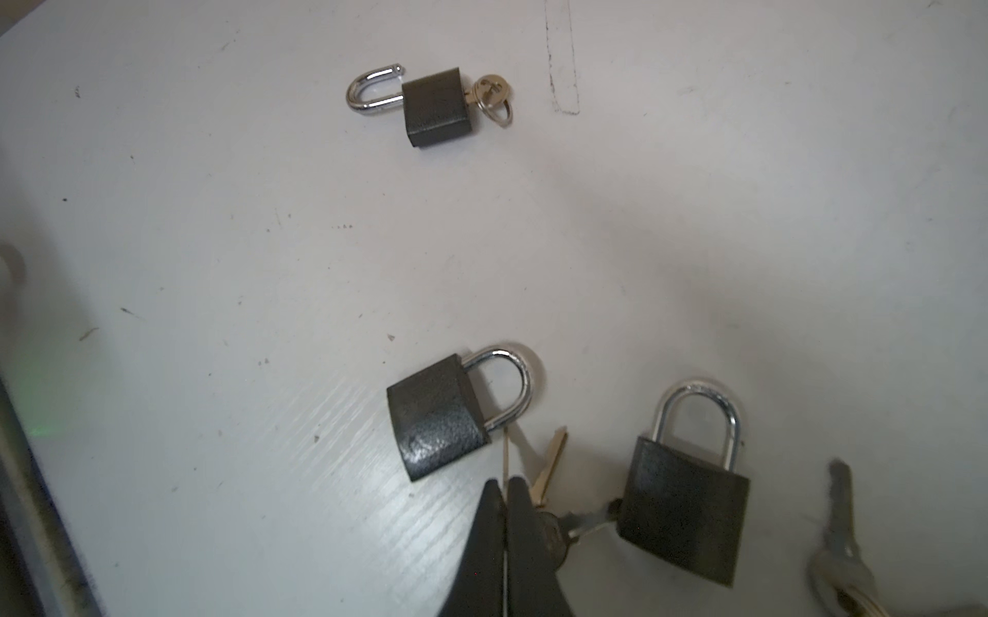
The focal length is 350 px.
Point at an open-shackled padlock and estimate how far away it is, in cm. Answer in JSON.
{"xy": [434, 99], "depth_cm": 15.4}
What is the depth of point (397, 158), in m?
0.162
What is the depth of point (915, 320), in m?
0.117
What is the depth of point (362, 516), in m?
0.121
